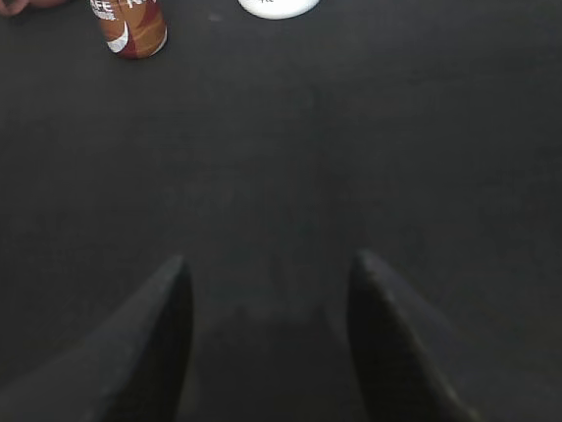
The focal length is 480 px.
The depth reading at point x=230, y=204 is 316 millimetres.
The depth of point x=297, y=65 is 386 millimetres.
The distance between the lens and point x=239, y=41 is 412 millimetres.
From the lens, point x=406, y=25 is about 403 millimetres away.
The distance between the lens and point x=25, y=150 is 360 millimetres.
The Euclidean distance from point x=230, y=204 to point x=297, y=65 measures 142 millimetres.
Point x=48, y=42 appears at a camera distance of 432 millimetres.
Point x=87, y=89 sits 393 millimetres from the camera.
